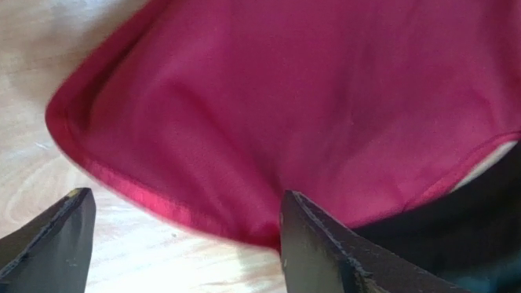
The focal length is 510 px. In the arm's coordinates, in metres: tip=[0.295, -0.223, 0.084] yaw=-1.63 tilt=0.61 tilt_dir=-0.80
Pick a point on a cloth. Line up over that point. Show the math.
Cloth: at (319, 71)
Going straight down, the gripper lands at: (115, 118)
Offset right in the image: about 0.106 m
Offset up in the image: about 0.004 m
Image right, in the arm's axes = (cos(yaw), sin(yaw)) = (cos(-1.63), sin(-1.63)) = (-0.059, -0.998)
Image up, in the arm's axes = (-sin(yaw), cos(yaw)) = (0.998, -0.059)
Move = offset right * image right + offset up * image up = 0.106 * (-0.059, -0.998) + 0.004 * (0.998, -0.059) = (-0.002, -0.106) m
Target = tip + move = (0.295, -0.223) + (-0.002, -0.106) = (0.293, -0.329) m
Distance to move = sqrt((-0.002)^2 + (-0.106)^2) = 0.106 m
Lined up before moving (within 0.02 m)? 0.106 >= 0.02, so no
